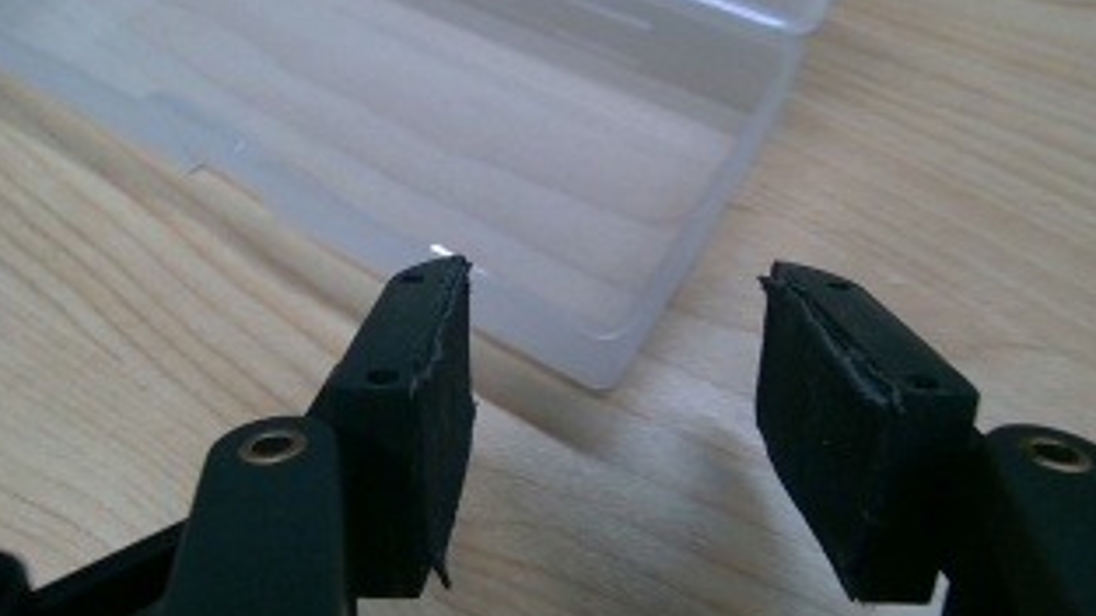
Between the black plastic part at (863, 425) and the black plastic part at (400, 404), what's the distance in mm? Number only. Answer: 52
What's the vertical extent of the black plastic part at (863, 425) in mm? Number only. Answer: 40
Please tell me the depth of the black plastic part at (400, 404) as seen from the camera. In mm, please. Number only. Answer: 83
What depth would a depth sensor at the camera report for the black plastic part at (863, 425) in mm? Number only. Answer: 86
